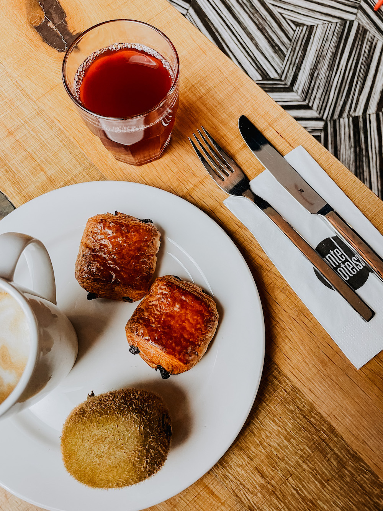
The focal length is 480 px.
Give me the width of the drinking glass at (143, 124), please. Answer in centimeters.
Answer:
7.6 centimeters
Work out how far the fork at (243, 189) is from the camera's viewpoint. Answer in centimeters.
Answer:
36.7 centimeters
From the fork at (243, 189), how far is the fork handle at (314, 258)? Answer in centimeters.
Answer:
7.5 centimeters
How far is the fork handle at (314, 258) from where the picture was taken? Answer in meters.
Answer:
0.353 meters
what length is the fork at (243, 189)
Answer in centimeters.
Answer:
19.7 centimeters
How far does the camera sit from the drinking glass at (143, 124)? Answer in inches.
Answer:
12.7 inches
